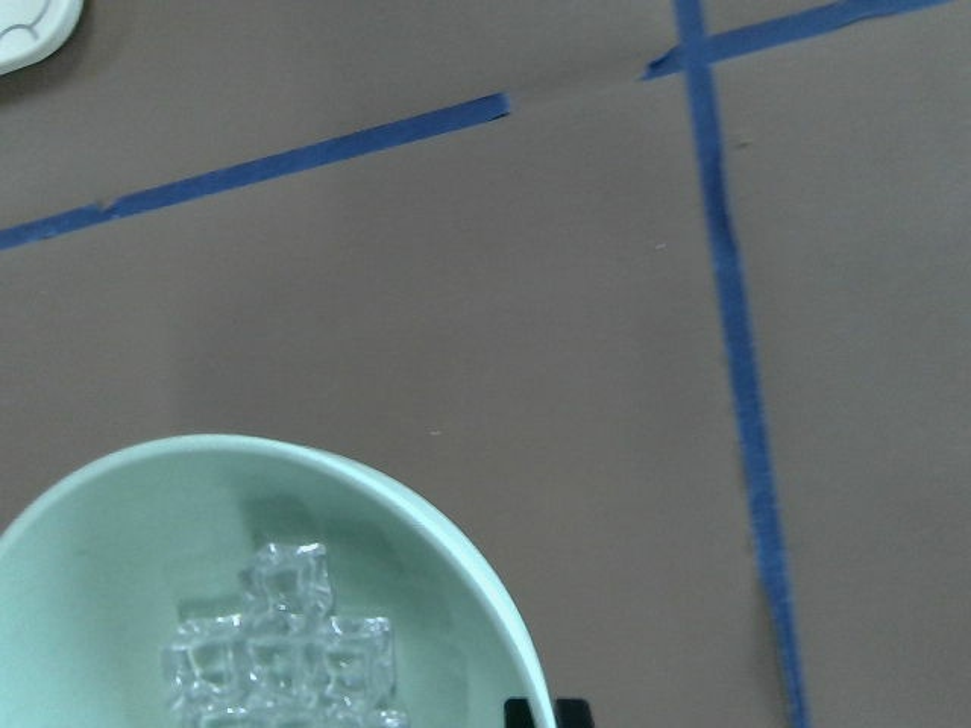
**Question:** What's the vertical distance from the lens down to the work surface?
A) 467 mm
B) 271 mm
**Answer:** B

